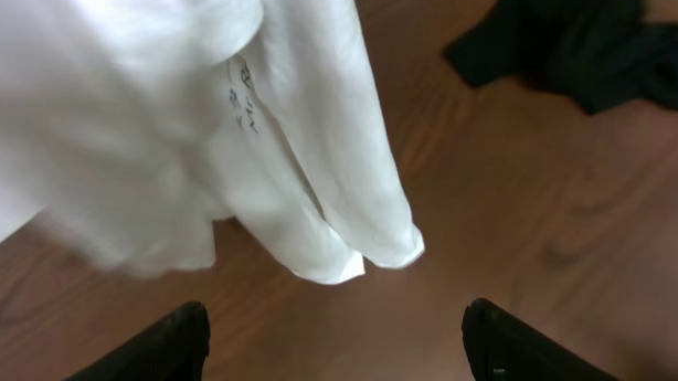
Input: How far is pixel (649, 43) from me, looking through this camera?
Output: 484 millimetres.
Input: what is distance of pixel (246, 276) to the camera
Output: 442 millimetres.
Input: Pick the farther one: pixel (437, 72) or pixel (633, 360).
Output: Pixel (437, 72).
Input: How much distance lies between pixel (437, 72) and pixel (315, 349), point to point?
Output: 434 millimetres.
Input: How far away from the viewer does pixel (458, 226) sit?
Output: 447 millimetres.
